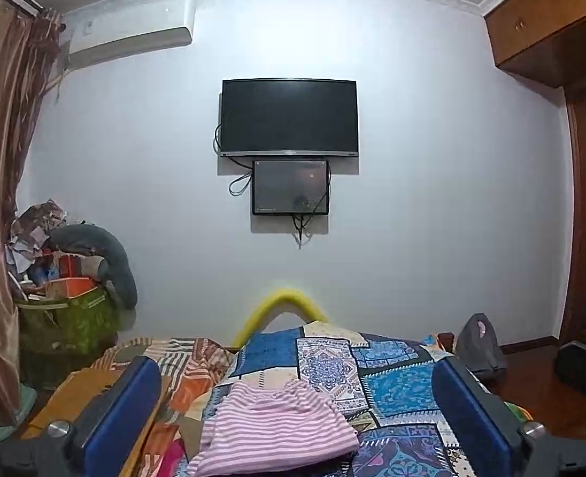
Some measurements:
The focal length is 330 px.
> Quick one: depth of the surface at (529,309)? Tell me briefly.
Along the camera's viewing axis, the surface at (529,309) is 1.96 m out.
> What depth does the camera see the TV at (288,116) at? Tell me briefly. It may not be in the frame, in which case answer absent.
From where the picture was taken, the TV at (288,116) is about 1.68 m away.
